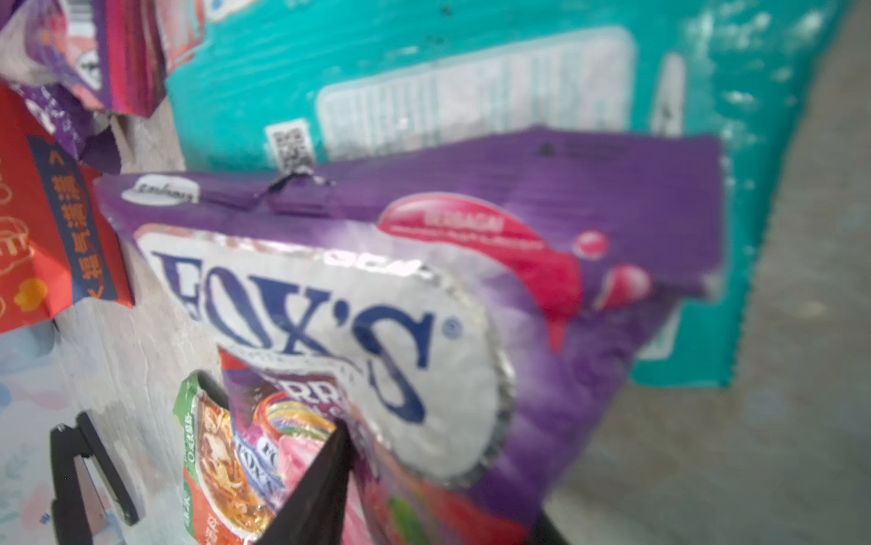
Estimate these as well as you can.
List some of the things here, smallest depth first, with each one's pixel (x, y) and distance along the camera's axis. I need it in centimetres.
1. teal plastic package: [252, 84]; 6.9 cm
2. purple snack wrapper: [62, 115]; 14.7 cm

